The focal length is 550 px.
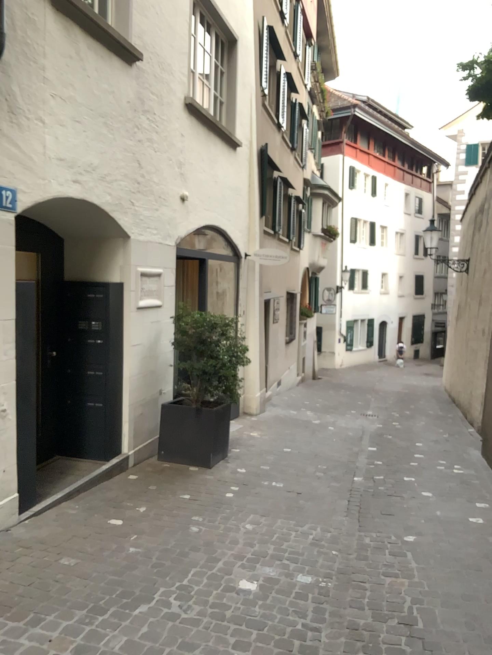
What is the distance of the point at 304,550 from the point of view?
371cm

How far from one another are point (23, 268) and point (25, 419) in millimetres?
1082

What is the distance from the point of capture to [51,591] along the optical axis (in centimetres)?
292

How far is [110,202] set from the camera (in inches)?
192

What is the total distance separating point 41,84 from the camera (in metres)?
3.87

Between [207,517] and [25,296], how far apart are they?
2117 mm

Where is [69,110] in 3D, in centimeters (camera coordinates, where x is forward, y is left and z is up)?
(422, 137, 166)

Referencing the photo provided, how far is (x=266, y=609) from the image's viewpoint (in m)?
2.94

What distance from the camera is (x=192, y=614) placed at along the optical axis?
9.27 feet

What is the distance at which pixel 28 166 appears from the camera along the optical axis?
378 centimetres

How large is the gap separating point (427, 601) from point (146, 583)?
159cm

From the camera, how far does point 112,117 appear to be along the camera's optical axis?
4855 mm

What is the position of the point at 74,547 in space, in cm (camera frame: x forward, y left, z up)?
(347, 110, -141)

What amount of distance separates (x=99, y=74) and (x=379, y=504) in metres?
4.34

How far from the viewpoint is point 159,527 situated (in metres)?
3.91

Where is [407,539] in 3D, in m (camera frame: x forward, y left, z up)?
(3.92, -1.15, -1.54)
